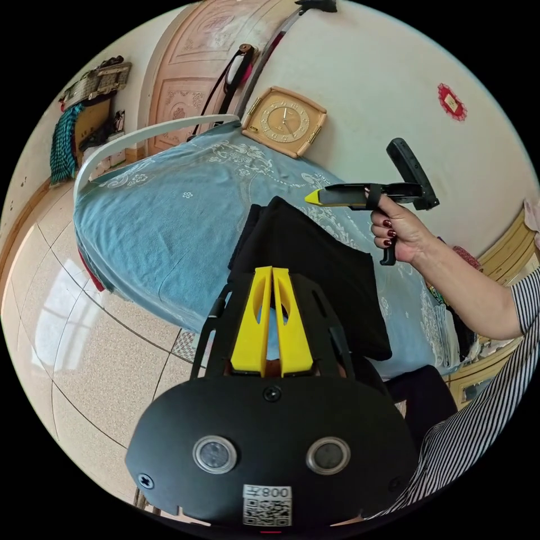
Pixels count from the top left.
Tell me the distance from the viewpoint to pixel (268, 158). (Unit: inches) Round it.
30
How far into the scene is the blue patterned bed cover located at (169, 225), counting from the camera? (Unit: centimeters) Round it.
33
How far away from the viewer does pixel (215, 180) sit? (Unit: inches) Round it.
19
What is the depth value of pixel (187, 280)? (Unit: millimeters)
296
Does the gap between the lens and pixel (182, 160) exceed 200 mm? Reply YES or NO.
YES
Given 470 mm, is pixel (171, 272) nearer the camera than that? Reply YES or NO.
YES
